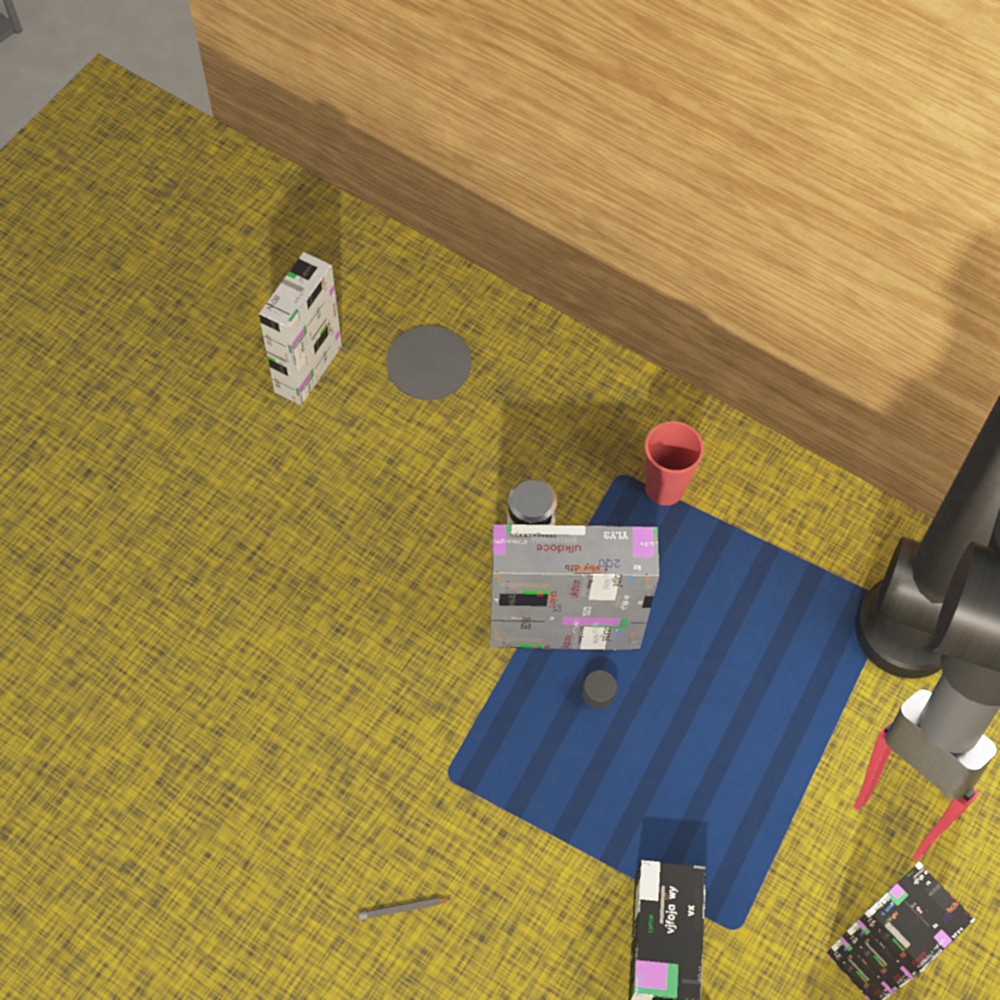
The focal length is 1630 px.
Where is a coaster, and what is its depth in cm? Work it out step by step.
Position in the image: (428, 363)
Opposite edges: (386, 363), (470, 363)
Span in the image = 470 - 386 = 84 px
Physical span ≈ 10.3 cm
Distance from the camera = focal length × physical span / span in the image = 1630 × 10.3 / 84 = 199.9 cm
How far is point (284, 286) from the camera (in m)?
1.85
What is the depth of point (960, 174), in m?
1.75
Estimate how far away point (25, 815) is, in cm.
174.7
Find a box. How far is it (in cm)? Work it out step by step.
Position in the image: (900, 934)
Opposite edges: (872, 907), (927, 965)
Span in the image = √((927 - 872)² + (965 - 907)²) = 80 px
Physical span ≈ 7.0 cm
Distance from the camera = focal length × physical span / span in the image = 1630 × 7.0 / 80 = 142.6 cm
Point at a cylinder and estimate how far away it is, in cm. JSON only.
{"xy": [599, 689], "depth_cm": 179.6}
